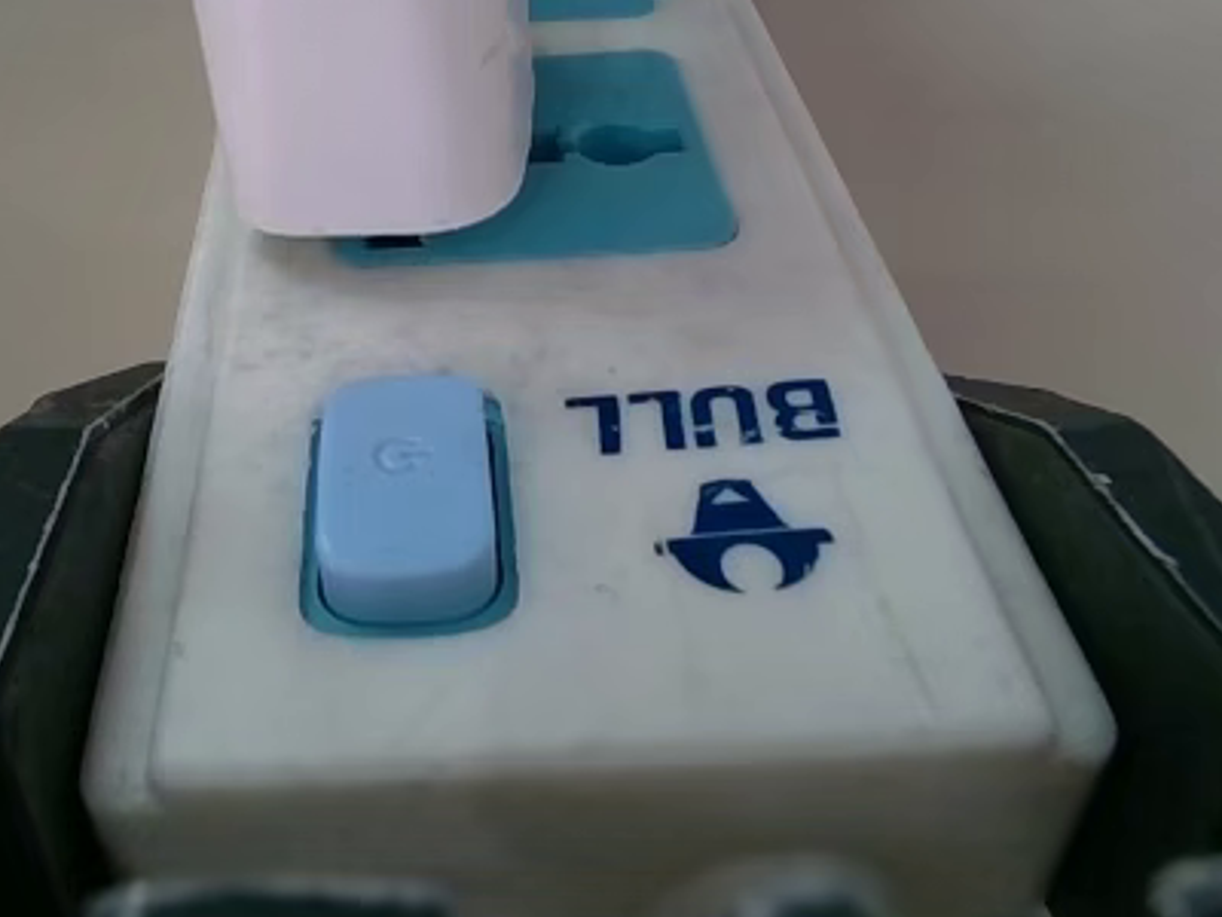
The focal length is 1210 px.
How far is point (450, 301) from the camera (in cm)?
8.9
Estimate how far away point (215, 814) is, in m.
0.062
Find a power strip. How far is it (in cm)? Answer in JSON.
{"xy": [780, 640], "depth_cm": 6.8}
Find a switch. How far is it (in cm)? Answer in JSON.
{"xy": [401, 521], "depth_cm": 7.1}
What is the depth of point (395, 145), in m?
0.085
